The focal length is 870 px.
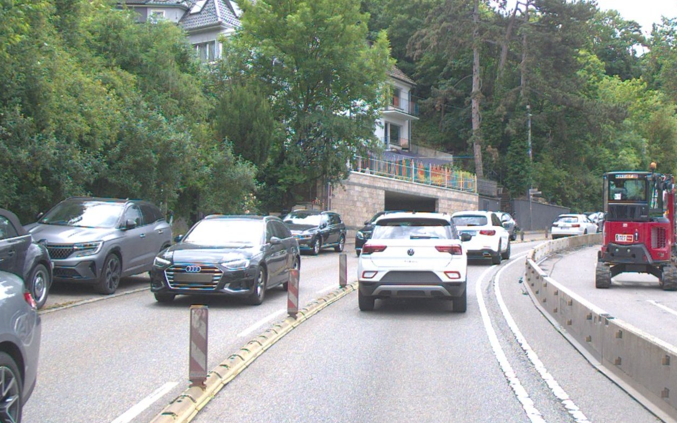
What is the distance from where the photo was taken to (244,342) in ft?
34.7

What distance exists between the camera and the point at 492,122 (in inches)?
2606

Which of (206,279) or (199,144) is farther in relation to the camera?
(199,144)

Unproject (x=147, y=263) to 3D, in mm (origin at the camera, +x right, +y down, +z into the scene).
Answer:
(-3712, 975, 17260)

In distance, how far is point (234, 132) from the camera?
31.7m

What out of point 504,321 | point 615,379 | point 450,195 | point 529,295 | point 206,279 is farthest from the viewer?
point 450,195

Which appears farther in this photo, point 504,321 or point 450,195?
point 450,195

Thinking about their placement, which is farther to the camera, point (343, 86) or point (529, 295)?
point (343, 86)

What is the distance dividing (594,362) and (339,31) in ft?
99.5

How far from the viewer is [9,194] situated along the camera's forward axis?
1770 cm

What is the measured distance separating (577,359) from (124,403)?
16.0ft

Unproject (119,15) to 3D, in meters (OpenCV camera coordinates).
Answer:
(-7.16, -6.14, 29.04)

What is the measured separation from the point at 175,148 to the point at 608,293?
41.8 feet

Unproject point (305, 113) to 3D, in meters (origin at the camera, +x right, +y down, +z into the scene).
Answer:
(-1.50, -4.25, 39.68)

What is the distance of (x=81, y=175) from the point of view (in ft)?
67.6

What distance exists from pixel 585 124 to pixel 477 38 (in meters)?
15.6

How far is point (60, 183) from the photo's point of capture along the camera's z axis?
19819 millimetres

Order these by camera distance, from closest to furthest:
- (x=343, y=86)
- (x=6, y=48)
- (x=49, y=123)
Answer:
(x=6, y=48)
(x=49, y=123)
(x=343, y=86)

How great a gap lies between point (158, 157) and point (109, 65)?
6059mm

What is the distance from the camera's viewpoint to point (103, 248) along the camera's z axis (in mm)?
15426

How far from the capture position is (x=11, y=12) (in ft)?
56.9

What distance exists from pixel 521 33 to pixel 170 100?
118 ft

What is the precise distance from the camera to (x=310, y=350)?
32.7 feet
